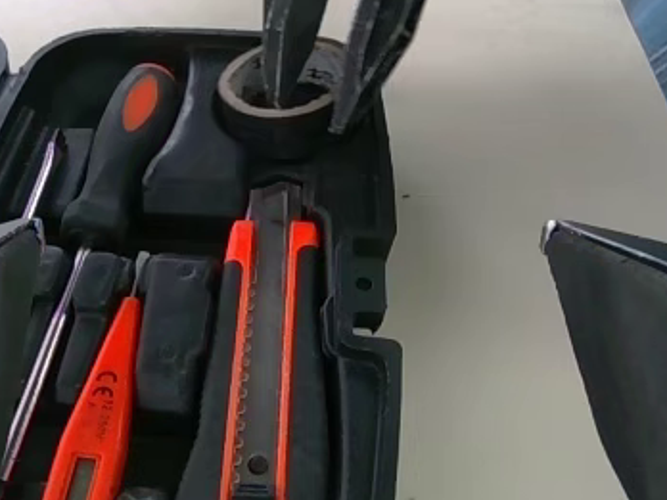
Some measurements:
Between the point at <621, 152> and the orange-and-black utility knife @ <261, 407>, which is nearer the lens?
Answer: In the comparison between the orange-and-black utility knife @ <261, 407> and the point at <621, 152>, the closer to the camera is the orange-and-black utility knife @ <261, 407>.
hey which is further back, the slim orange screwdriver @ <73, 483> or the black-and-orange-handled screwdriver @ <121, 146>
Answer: Looking at the slim orange screwdriver @ <73, 483> and the black-and-orange-handled screwdriver @ <121, 146>, the one further back is the black-and-orange-handled screwdriver.
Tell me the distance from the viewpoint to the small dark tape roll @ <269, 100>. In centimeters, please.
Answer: The depth at the small dark tape roll @ <269, 100> is 26.9 cm.
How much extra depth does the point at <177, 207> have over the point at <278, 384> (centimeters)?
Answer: Relative to the point at <278, 384>, the point at <177, 207> is further back by 4.3 cm.
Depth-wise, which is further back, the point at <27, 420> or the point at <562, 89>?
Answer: Of the point at <27, 420> and the point at <562, 89>, the more remote from the camera is the point at <562, 89>.
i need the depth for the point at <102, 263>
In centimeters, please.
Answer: The point at <102, 263> has a depth from the camera of 22.6 cm.
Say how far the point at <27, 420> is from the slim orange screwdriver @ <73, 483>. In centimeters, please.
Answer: The straight-line distance between the point at <27, 420> and the slim orange screwdriver @ <73, 483> is 2.5 cm.
